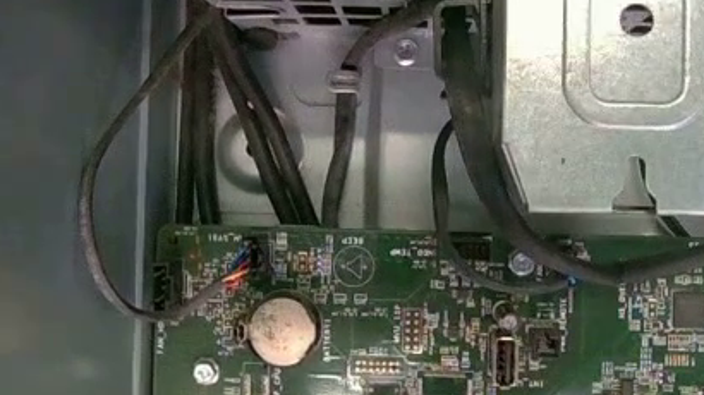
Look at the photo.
Drag the metal drive cage horizontally toward the nearest side edge of the frame. Which of its sides is at the back, right or left? Answer: left
In the camera image, which one lacks the other on its right side: the coin battery at 285,327 or the metal drive cage? Answer: the metal drive cage
If the camera were focused on the metal drive cage, would switching to the coin battery at 285,327 mean focusing farther away? Answer: yes
Under the rule 'ignore the metal drive cage unless it is the nearer of it and the coin battery at 285,327 to the lens', is the metal drive cage ignored? Answer: no
